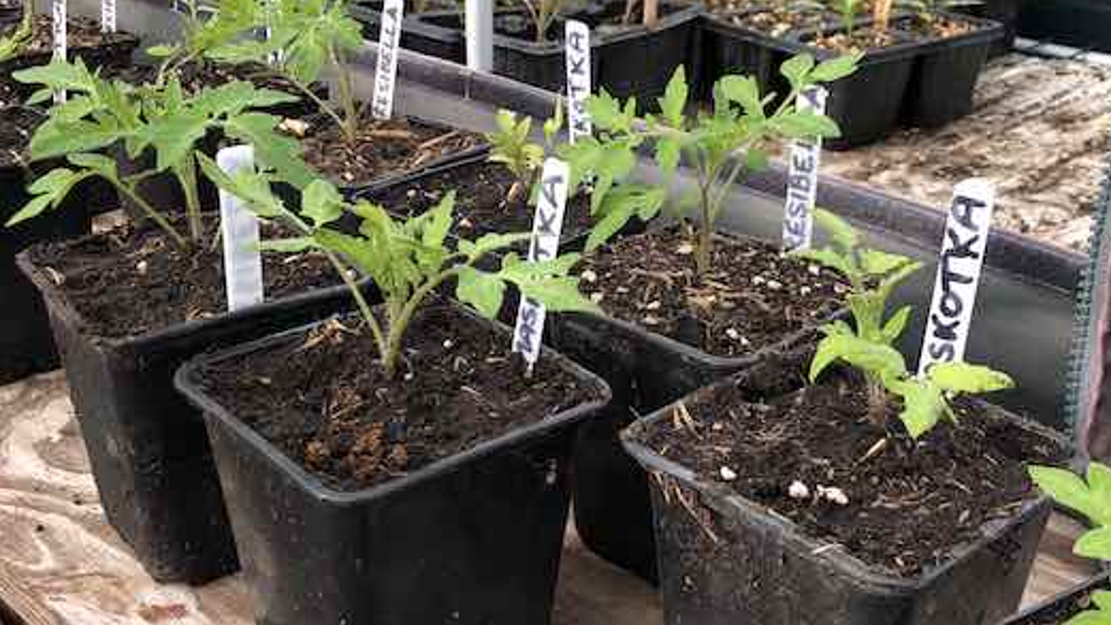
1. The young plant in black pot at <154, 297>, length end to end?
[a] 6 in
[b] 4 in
a
